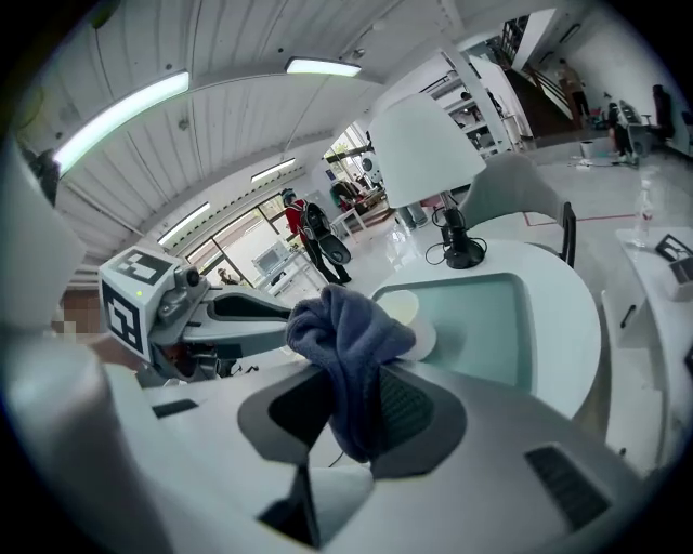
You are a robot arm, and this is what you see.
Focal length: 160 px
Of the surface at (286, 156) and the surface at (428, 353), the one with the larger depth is the surface at (286, 156).
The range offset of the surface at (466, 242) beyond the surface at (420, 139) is 121mm.
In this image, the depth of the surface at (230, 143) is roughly 1691mm.
